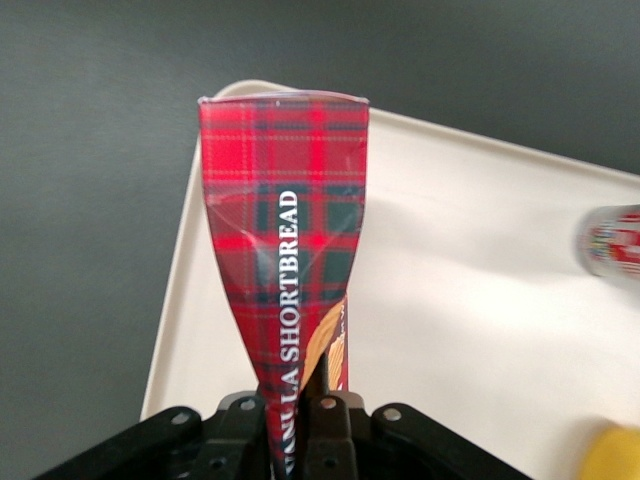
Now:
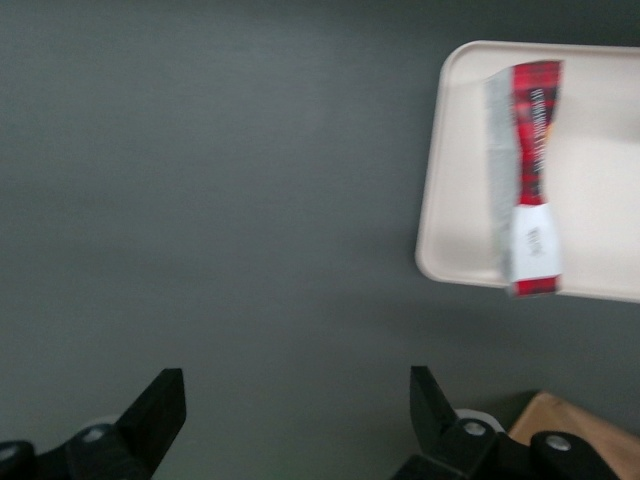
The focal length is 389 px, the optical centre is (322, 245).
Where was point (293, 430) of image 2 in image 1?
out of view
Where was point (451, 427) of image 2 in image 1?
on the gripper
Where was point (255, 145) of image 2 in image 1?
out of view
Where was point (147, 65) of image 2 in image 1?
out of view
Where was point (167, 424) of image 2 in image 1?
on the gripper
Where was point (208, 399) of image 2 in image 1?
out of view
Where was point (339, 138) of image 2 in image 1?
[31, 197]
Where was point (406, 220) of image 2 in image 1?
[138, 350]
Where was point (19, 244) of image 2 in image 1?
out of view
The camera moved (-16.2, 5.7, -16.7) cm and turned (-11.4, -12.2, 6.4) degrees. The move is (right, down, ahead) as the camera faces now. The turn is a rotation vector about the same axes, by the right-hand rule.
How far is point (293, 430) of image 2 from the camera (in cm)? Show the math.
Match in image 1: out of view, so can't triangulate
Depth by eye ≈ 55.9 cm
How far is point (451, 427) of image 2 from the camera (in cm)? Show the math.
Match in image 1: it moves with the camera, so can't triangulate
Depth by eye ≈ 10.5 cm
